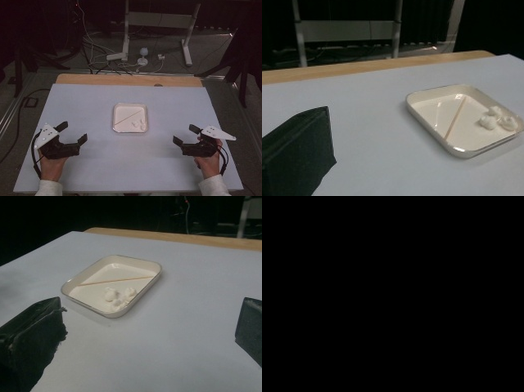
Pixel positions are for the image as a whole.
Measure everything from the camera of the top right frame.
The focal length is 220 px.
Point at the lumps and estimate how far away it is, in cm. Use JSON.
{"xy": [490, 121], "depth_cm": 33.8}
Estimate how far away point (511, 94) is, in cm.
45.4
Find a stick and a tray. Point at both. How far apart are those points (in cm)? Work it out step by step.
Stick: at (455, 117), depth: about 35.3 cm
Tray: at (422, 95), depth: about 37.7 cm
Gap in the image plane: about 6.5 cm
Depth gap = 37.7 - 35.3 = 2.4 cm
Straight-line distance = sqrt(gap in the image plane^2 + depth gap^2) = sqrt(6.5^2 + 2.4^2) = 6.9 cm
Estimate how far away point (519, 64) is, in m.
0.62
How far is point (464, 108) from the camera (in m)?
0.38
